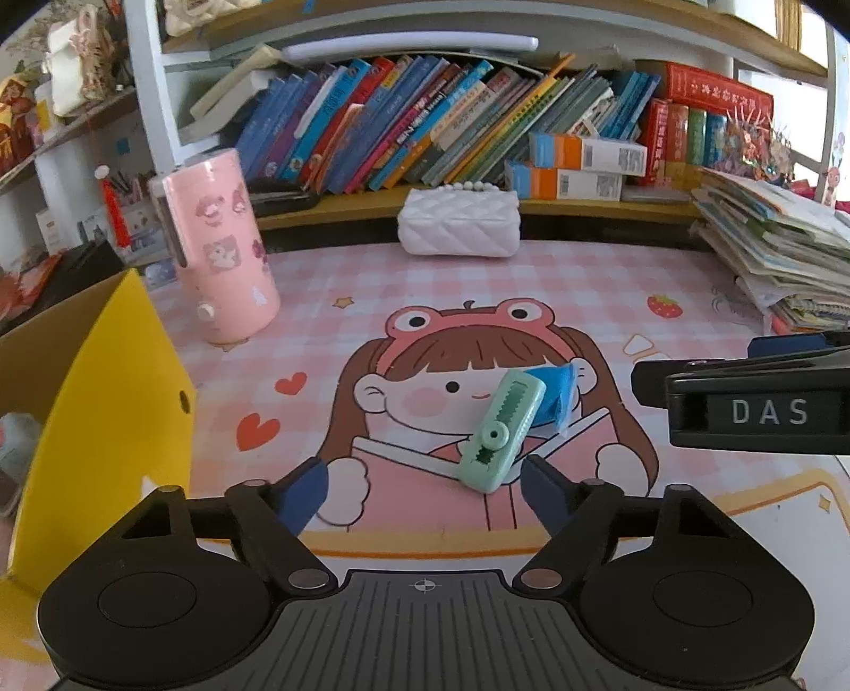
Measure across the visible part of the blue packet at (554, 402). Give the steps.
Real size ≈ 3.9 cm
Edges: (550, 366), (558, 430)
Size in the image = sqrt((558 - 550)^2 + (430 - 366)^2) = 64 px
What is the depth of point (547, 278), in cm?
36.7
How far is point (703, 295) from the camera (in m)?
0.334
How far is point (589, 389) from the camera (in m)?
0.253
